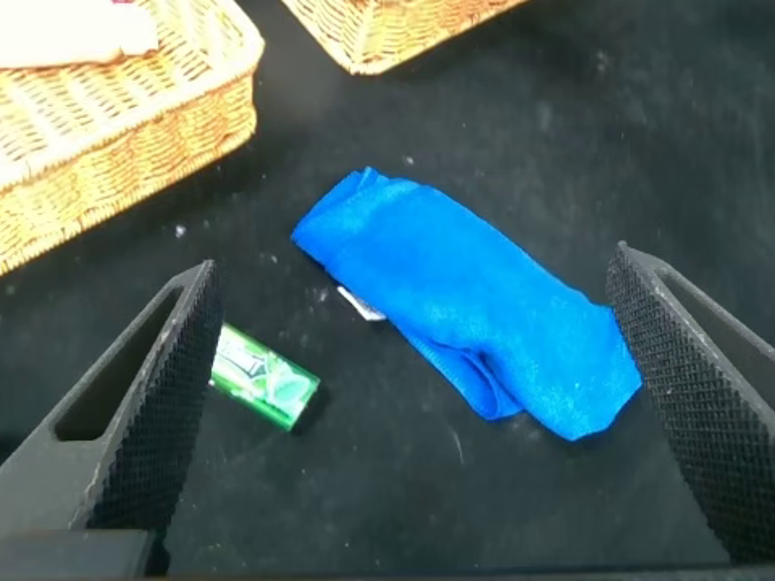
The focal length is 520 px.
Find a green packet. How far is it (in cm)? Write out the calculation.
Pixel: (255, 373)
Edge pixels: (244, 401), (272, 352)
Apparent span = sqrt((272 - 244)^2 + (401 - 352)^2) = 56 px
Physical span ≈ 2.8 cm
Distance = focal length * physical span / apparent span = 520 * 2.8 / 56 = 26.0 cm
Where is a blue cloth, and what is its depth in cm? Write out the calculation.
Pixel: (509, 331)
Edge pixels: (318, 203), (617, 412)
Apparent span = sqrt((617 - 318)^2 + (412 - 203)^2) = 365 px
Physical span ≈ 19.8 cm
Distance = focal length * physical span / apparent span = 520 * 19.8 / 365 = 28.2 cm
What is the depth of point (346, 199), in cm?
30.4
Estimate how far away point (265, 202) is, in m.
0.326
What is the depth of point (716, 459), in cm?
8.3
